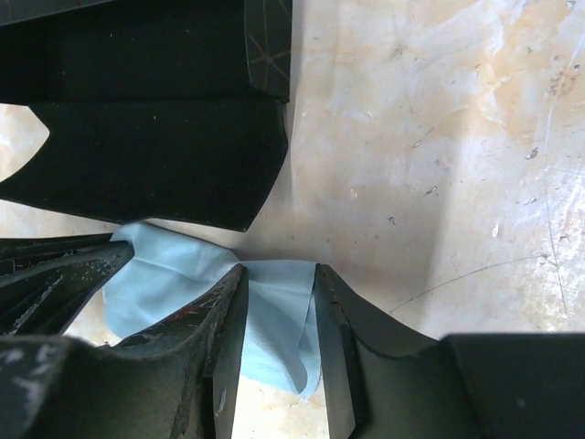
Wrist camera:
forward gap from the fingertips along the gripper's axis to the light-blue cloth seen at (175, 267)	2.0cm.
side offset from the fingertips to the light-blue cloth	5.6cm left.
